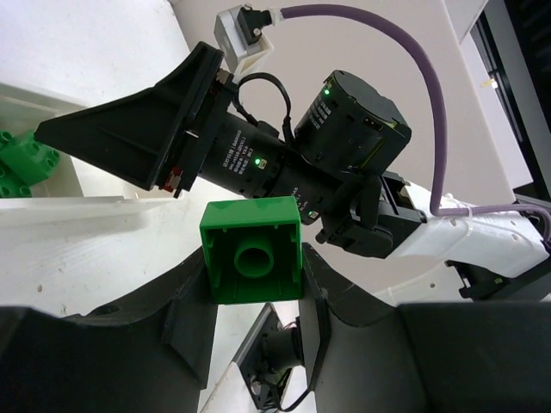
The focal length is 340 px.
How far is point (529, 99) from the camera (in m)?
3.43
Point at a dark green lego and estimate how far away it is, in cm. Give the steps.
Pixel: (251, 236)
Opposite edges: (248, 199), (256, 301)
Size in the image = √((256 − 248)² + (301 − 199)²) = 102 px
True size ≈ 3.7 cm
Distance = focal length × true size ÷ size in the image = 340 × 3.7 ÷ 102 = 12.3 cm
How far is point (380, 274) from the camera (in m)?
0.81
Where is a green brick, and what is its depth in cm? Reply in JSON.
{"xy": [33, 161], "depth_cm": 26.0}
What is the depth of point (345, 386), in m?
0.06
